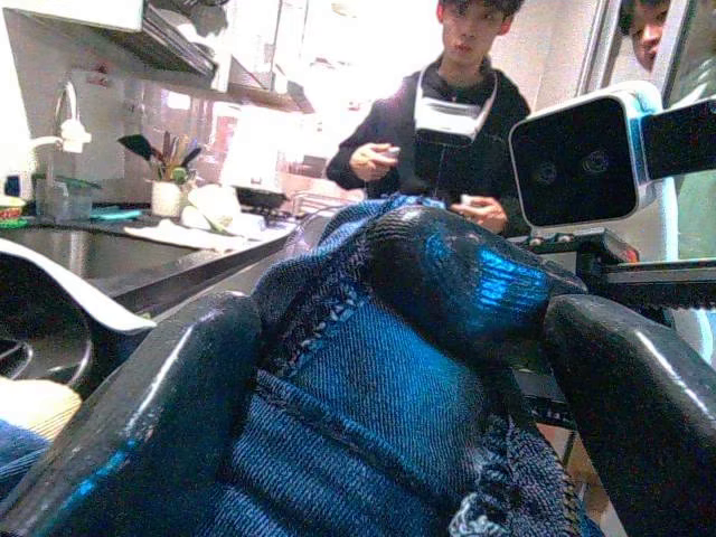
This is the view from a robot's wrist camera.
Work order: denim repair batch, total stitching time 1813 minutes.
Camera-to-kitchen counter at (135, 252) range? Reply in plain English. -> The estimated depth of the kitchen counter at (135, 252) from the camera is 84.2 centimeters.
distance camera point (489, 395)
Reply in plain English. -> The distance between the lens and point (489, 395) is 9.8 centimeters.
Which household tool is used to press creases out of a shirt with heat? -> An iron
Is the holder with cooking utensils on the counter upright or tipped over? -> Upright
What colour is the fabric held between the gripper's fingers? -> Blue
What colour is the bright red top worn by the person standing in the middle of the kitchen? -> Black
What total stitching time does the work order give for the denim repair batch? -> The work order gives a total stitching time of 1813 minutes.
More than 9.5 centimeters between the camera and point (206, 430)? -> nope
